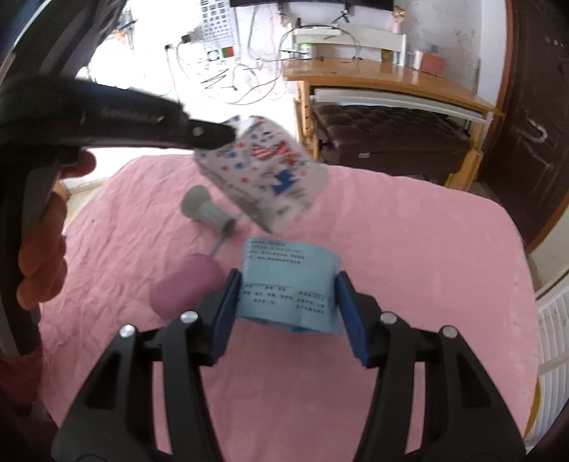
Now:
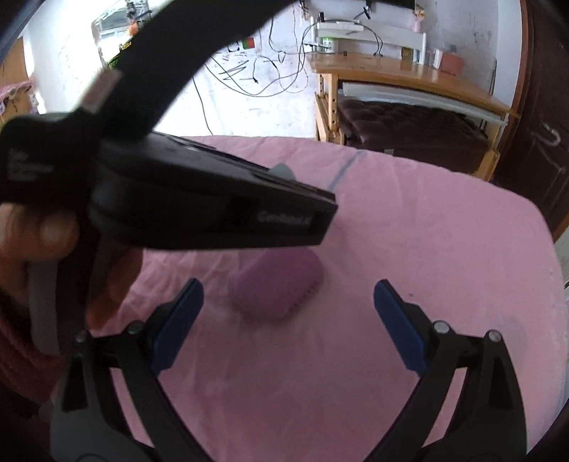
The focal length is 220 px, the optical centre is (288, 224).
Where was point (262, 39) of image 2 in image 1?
[241, 47]
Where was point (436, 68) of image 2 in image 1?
[416, 69]
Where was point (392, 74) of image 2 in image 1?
[369, 77]
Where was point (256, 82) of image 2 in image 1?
[236, 90]
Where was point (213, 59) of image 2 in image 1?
[194, 69]
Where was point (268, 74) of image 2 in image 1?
[247, 82]
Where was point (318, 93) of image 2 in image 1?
[297, 99]
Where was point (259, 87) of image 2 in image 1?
[238, 95]
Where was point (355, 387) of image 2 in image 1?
[243, 391]
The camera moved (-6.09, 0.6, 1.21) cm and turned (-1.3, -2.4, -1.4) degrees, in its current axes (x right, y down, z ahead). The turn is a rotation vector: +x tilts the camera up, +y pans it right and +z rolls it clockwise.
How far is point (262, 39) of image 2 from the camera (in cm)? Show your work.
Match in image 1: (241, 47)
Lens distortion: too large to triangulate
Depth ≈ 98.1 cm
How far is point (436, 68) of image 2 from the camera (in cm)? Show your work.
Match in image 1: (416, 69)
Lens distortion: too large to triangulate
Depth ≈ 88.6 cm
